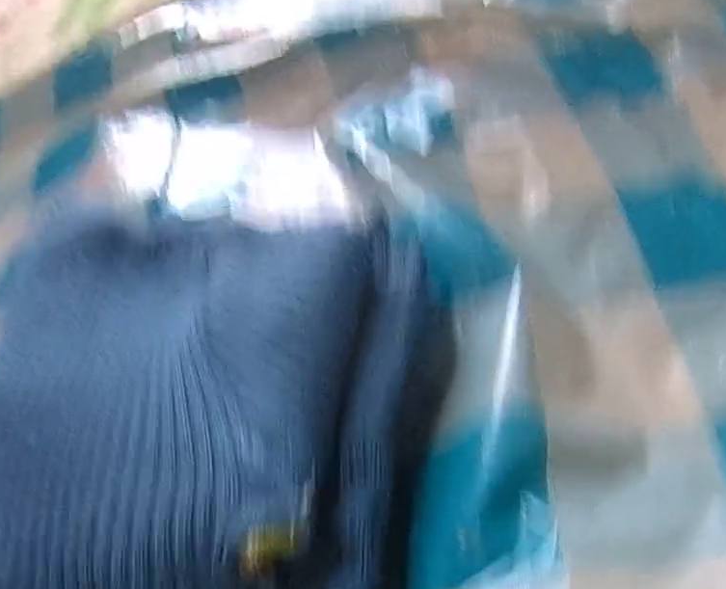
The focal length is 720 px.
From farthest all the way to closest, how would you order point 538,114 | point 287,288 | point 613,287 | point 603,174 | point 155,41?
point 155,41 > point 538,114 > point 603,174 > point 613,287 > point 287,288

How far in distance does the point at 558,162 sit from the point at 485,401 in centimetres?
13.5

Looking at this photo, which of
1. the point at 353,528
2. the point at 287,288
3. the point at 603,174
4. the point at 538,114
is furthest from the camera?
the point at 538,114

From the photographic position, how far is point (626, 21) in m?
0.34

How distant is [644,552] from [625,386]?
2.68 inches

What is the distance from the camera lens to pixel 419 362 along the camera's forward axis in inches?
8.92

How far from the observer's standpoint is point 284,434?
0.19 m

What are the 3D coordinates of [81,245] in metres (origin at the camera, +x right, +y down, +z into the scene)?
(-0.121, -0.024, 0.298)

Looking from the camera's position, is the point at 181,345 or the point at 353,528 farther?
the point at 181,345

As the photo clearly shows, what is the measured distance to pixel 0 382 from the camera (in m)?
0.24

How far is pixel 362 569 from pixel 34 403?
135 mm

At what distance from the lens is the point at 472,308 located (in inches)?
9.47

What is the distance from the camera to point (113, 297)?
27.3cm

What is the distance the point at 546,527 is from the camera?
0.17m

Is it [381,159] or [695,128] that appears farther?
[381,159]

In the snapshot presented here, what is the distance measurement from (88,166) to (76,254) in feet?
0.55

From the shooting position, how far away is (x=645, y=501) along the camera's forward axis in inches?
6.99

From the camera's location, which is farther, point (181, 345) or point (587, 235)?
point (587, 235)

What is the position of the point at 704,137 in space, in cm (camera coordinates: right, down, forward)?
(14.8, -7.3, 28.0)

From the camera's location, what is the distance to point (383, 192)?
0.32m

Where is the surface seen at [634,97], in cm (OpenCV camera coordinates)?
(12.7, -9.4, 30.8)

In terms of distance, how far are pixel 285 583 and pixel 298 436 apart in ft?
0.14

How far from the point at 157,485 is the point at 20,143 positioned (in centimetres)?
42.5
